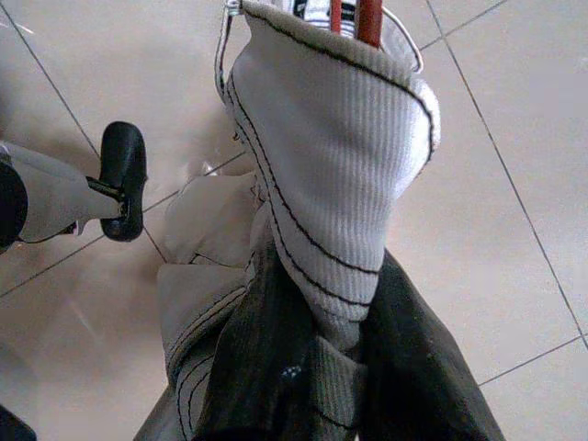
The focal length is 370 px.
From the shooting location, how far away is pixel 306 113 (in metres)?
0.062

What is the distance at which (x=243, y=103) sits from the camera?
8.6 cm

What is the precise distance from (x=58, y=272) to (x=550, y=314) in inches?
35.98

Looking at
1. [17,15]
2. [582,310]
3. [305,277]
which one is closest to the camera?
[305,277]

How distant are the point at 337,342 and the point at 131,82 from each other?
0.632m

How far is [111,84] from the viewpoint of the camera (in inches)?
22.98

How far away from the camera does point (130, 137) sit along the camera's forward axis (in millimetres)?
601

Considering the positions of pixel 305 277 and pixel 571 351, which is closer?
pixel 305 277

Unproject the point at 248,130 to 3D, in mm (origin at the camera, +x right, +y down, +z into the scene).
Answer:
(-11, -20, 84)

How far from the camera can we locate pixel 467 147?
2.056ft

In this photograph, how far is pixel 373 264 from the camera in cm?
6.0

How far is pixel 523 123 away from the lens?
61.6 cm

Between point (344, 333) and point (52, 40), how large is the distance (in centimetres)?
70.4

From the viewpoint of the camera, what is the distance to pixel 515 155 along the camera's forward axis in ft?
2.066

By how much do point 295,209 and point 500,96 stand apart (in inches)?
26.32

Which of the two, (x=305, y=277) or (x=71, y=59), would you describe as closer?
(x=305, y=277)

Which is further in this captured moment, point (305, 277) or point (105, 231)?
point (105, 231)

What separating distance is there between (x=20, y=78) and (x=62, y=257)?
301 millimetres

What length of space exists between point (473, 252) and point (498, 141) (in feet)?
0.653

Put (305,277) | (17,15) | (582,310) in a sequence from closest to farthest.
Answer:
(305,277)
(17,15)
(582,310)

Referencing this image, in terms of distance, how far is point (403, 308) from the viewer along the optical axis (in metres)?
0.061

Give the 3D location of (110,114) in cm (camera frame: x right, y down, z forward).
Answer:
(-30.1, -16.5, 59.7)

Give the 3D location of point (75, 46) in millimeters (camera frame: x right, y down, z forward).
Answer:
(-343, -265, 572)
